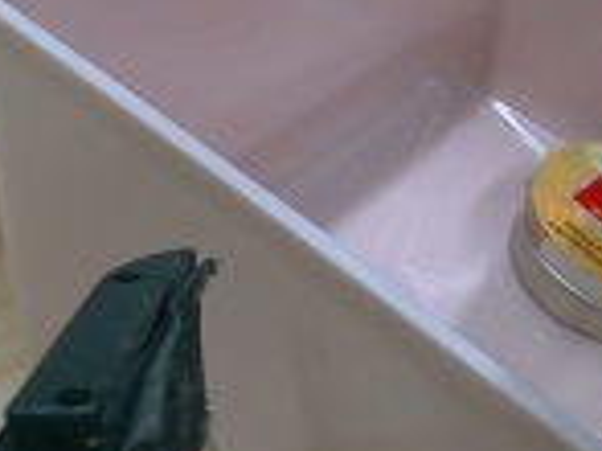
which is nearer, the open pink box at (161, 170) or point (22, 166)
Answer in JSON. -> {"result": "open pink box at (161, 170)"}
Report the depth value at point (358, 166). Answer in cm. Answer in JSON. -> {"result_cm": 30.7}
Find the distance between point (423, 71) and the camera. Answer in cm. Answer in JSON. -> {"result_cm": 33.0}
